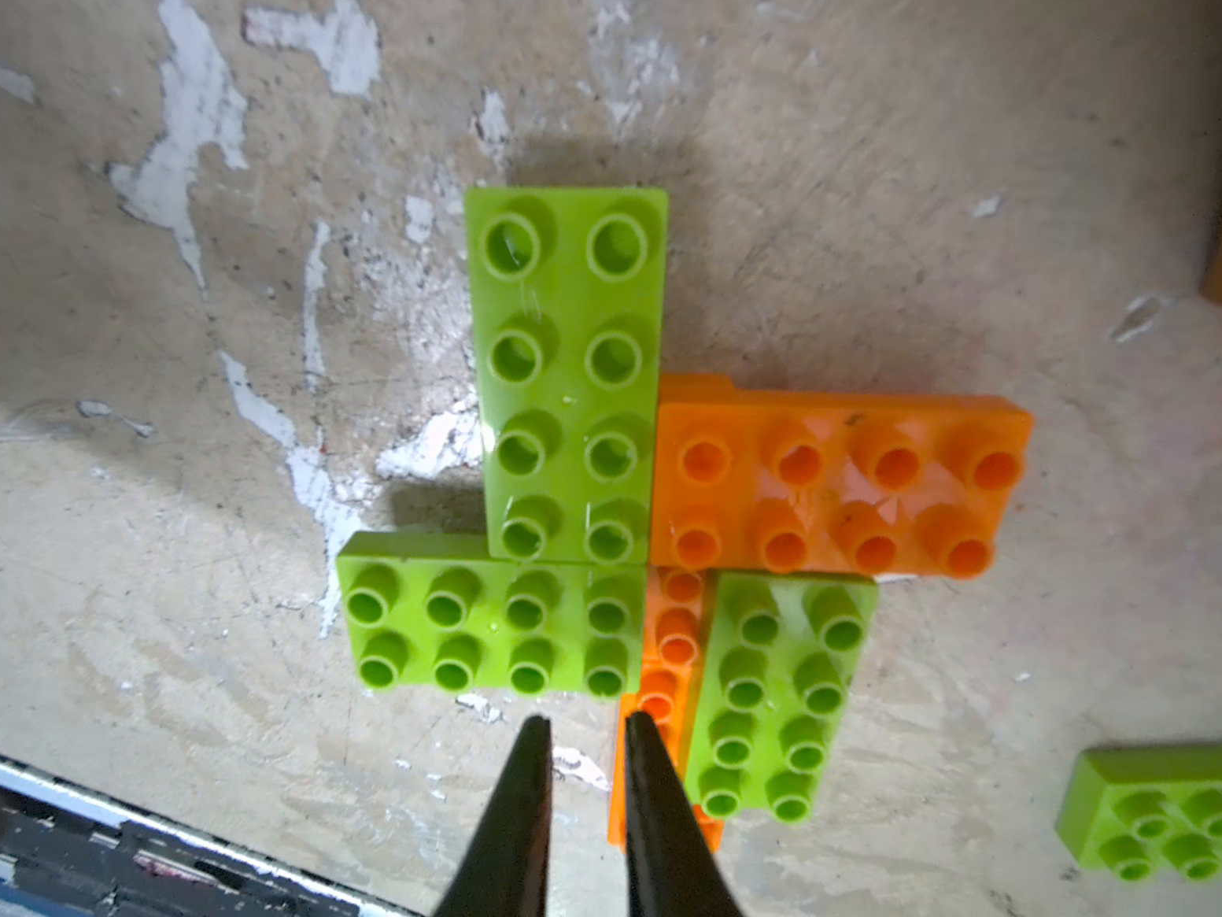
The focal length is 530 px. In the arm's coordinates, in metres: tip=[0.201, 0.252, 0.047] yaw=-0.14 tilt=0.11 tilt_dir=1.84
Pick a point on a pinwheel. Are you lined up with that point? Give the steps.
Pinwheel: at (649, 560)
Spot straight below the gripper: (590, 675)
Gap right in the image ~ 0.012 m
Gap up in the image ~ 0.025 m
Image right, in the arm's axes = (cos(yaw), sin(yaw)) = (cos(-0.14), sin(-0.14)) = (0.990, -0.140)
Image up, in the arm's axes = (-sin(yaw), cos(yaw)) = (0.140, 0.990)
Move = gap right * image right + gap up * image up = 0.012 * (0.990, -0.140) + 0.025 * (0.140, 0.990) = (0.015, 0.023) m
New position = tip + move = (0.201, 0.252) + (0.015, 0.023) = (0.216, 0.275) m
Distance to move = sqrt(0.015**2 + 0.023**2) = 0.027 m
Lined up (within 0.02 m)? 0.027 >= 0.02, so no
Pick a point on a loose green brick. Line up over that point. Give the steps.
Loose green brick: at (1213, 807)
Spot straight below the gripper: (590, 675)
Gap right in the image ~ 0.157 m
Gap up in the image ~ -0.046 m
Image right, in the arm's axes = (cos(yaw), sin(yaw)) = (cos(-0.14), sin(-0.14)) = (0.990, -0.140)
Image up, in the arm's axes = (-sin(yaw), cos(yaw)) = (0.140, 0.990)
Move = gap right * image right + gap up * image up = 0.157 * (0.990, -0.140) + (-0.046) * (0.140, 0.990) = (0.149, -0.068) m
New position = tip + move = (0.201, 0.252) + (0.149, -0.068) = (0.350, 0.184) m
Distance to move = sqrt(0.149**2 + (-0.068)**2) = 0.164 m
Lined up to begin with (within 0.02 m)? 0.164 >= 0.02, so no
